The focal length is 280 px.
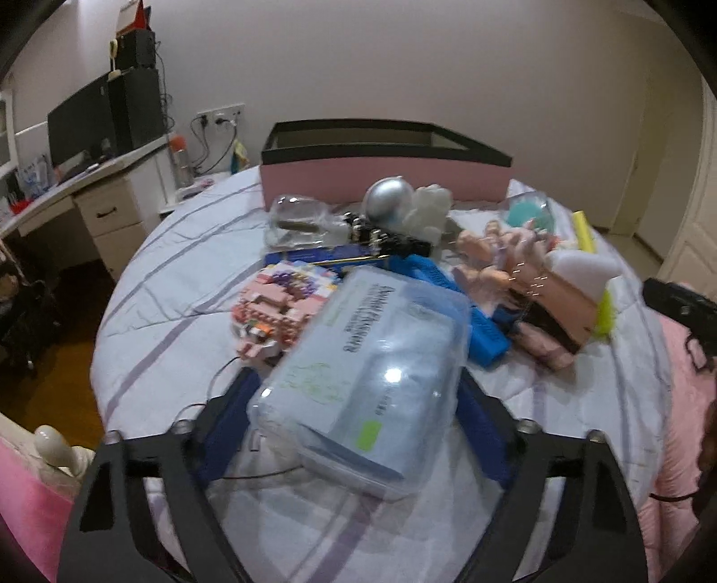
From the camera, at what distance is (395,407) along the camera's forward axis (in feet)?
0.27

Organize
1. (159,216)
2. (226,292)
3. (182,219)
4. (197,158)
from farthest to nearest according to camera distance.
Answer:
1. (197,158)
2. (159,216)
3. (182,219)
4. (226,292)

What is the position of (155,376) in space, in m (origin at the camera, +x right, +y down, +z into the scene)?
(-0.099, 0.041, 0.109)

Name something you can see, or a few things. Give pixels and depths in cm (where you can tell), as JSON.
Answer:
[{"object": "blue case", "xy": [480, 332], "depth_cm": 12.5}, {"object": "pink block toy", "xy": [274, 309], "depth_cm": 12.3}, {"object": "silver ball", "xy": [388, 203], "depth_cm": 19.6}, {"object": "clear plastic box", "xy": [372, 377]}]

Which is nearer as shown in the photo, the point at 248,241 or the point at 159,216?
the point at 248,241

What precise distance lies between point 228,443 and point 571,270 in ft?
0.64

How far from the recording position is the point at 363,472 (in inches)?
2.66

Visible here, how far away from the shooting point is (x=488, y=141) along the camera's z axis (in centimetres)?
132.0

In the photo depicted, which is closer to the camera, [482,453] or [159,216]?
[482,453]

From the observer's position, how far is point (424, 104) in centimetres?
114.6

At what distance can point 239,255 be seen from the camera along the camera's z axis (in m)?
0.18

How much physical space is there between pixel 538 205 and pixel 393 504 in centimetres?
25.3

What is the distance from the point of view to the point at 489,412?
0.249 ft

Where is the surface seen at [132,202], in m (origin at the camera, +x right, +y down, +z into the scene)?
(-0.773, -0.325, 0.706)

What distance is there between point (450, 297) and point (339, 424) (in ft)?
0.24

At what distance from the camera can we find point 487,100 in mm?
1142

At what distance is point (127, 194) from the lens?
0.68m

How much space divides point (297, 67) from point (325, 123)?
0.96 metres
